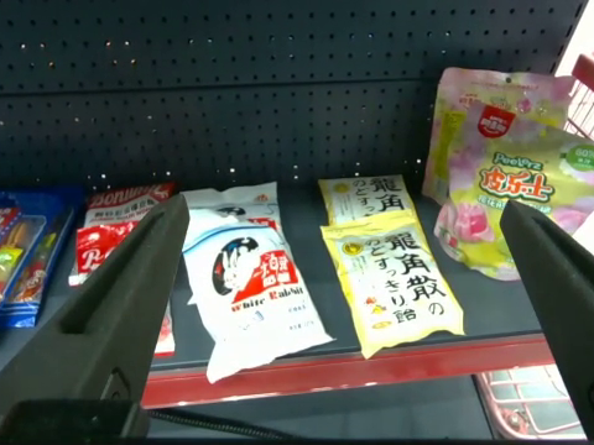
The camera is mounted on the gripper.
**Is point 261,277 nearer the camera than point 115,104 is?
[A] Yes [B] No**
A

